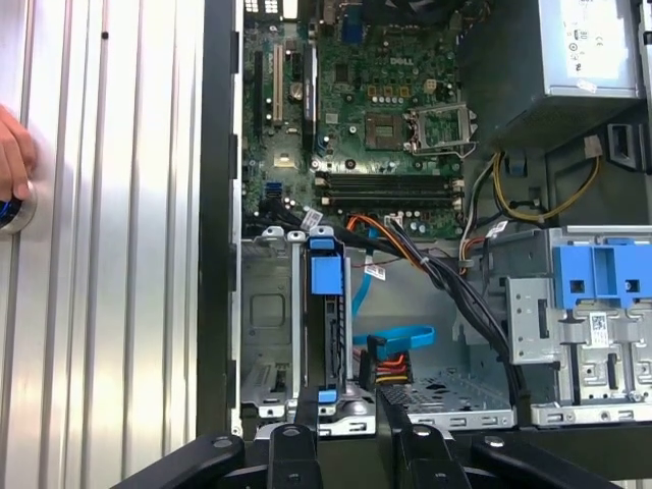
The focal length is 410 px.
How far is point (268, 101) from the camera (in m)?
0.43
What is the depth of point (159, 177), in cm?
44.1
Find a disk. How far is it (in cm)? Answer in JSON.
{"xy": [323, 291], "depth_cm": 28.3}
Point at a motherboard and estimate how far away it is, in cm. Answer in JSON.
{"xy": [377, 122], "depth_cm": 44.5}
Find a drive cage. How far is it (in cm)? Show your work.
Pixel: (596, 341)
Endpoints: (561, 228), (561, 425)
Size in the image = 425 - 228 = 197 px
True size ≈ 14.0 cm
Depth = focal length · true size / size in the image = 410 · 14.0 / 197 = 29.1 cm
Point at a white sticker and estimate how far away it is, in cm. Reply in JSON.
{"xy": [591, 46], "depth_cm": 31.9}
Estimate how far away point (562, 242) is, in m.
0.30
